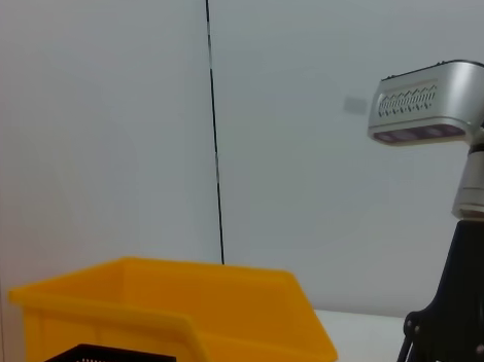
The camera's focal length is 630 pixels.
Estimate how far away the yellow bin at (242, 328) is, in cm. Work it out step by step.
True size ≈ 23.3 cm
Edge pixels: (24, 313), (326, 336)
Size in the image = √((326 - 24)² + (336 - 313)²) = 303 px
Depth = focal length · true size / size in the image = 630 · 23.3 / 303 = 48.4 cm
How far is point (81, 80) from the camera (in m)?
0.659
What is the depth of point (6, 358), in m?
0.556
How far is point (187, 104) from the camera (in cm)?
83.5
